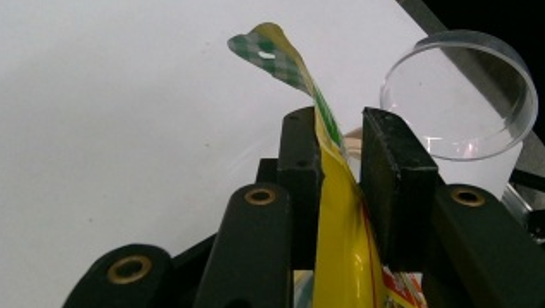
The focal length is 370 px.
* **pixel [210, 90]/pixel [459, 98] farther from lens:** pixel [210, 90]
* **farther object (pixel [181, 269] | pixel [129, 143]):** pixel [129, 143]
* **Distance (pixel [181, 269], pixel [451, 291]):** 5.0 centimetres
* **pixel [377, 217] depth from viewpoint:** 8.7 centimetres
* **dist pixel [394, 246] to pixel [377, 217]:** 0.8 centimetres
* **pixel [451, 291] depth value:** 6.9 centimetres
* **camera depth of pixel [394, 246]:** 8.2 centimetres
